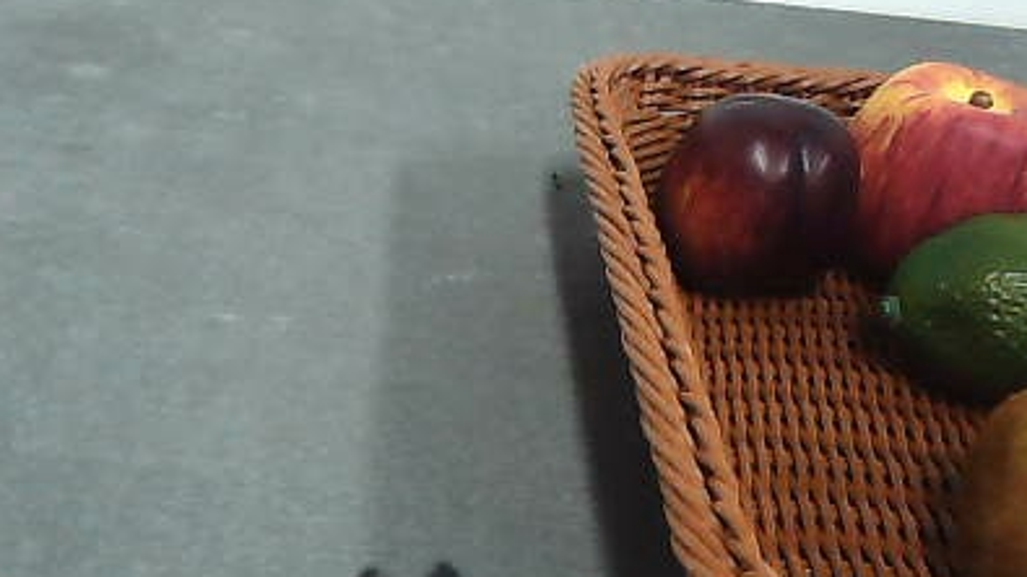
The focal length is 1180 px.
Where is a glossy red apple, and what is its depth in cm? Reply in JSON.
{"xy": [757, 188], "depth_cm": 36.1}
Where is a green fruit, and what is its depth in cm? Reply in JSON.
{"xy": [1010, 302], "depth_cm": 32.5}
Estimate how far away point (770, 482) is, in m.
0.310
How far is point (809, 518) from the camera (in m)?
0.300
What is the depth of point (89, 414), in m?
0.322
